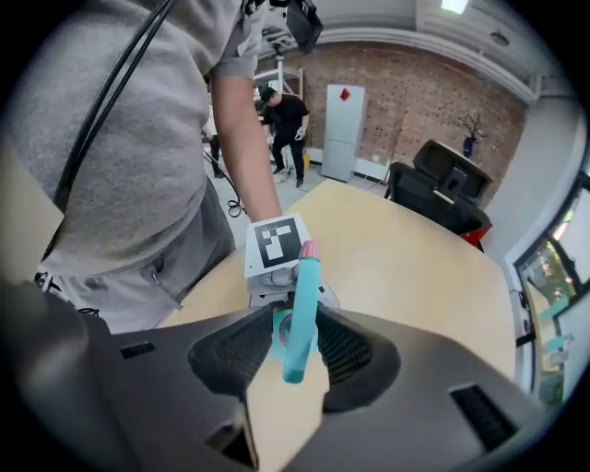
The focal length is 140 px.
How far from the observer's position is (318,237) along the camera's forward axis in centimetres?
39.1

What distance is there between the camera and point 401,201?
58.0cm

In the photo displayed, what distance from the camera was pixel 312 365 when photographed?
7.51 inches

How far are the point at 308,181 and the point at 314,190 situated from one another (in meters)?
1.991

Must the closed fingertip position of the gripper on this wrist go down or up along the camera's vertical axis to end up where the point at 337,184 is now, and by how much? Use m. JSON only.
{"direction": "up", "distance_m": 0.308}

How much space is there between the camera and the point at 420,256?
1.084 feet

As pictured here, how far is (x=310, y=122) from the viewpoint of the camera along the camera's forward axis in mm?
2411

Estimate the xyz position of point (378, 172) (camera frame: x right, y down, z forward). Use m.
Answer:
(1.663, -1.326, 2.347)

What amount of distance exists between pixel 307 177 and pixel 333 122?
104.8cm

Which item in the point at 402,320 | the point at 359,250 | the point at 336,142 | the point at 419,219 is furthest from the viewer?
the point at 336,142

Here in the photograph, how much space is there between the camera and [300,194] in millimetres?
2054

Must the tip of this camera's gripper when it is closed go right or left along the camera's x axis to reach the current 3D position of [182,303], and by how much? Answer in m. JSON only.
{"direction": "left", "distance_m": 0.252}

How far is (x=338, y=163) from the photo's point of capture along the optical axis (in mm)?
2162

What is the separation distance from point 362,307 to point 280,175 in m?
2.683

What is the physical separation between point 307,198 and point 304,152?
295.9cm

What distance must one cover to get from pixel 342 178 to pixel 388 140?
1.124 meters

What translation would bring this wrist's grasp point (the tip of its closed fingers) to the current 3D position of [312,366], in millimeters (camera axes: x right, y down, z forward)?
(38, 165, 83)

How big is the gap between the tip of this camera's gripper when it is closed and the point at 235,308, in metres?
0.213

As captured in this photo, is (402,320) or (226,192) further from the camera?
(226,192)

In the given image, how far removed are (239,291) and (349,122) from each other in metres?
2.478

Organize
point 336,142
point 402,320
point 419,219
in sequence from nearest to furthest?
point 402,320, point 419,219, point 336,142

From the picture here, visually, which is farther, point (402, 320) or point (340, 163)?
point (340, 163)

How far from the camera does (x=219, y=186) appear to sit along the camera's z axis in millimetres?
2315

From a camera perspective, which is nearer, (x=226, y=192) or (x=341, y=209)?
(x=341, y=209)

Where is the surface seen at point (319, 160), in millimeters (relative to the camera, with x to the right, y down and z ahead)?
(555, -1739, 2790)

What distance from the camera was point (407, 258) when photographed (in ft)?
1.083

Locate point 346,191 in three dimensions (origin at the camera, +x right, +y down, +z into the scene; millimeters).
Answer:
(225, -211, 564)
